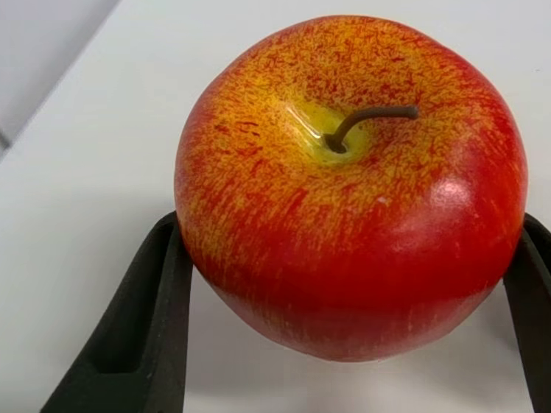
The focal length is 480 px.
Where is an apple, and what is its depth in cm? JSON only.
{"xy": [351, 203], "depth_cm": 8.5}
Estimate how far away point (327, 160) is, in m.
0.10
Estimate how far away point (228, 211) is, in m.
0.09
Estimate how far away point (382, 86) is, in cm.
9.9
